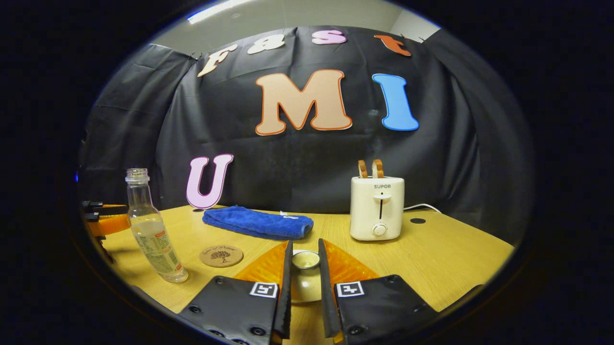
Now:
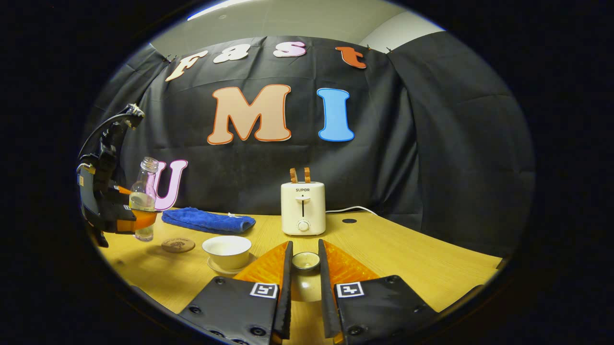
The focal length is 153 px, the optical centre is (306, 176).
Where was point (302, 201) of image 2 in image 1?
[381, 200]
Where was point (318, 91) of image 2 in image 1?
[373, 76]
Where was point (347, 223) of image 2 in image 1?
[416, 224]
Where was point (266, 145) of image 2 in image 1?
[324, 135]
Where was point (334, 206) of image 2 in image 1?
hidden
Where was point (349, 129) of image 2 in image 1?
[413, 117]
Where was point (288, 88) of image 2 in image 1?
[340, 73]
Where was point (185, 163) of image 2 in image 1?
[230, 157]
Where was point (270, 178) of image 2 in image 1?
[330, 171]
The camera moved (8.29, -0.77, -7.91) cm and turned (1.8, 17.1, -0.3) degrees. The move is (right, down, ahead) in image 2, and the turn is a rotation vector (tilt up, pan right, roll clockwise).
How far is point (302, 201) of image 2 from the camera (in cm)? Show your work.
In image 1: (381, 200)
Lens distortion: too large to triangulate
Depth: about 44.2 cm
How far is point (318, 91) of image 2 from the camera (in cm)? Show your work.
In image 1: (373, 76)
Lens distortion: too large to triangulate
Depth: about 68.4 cm
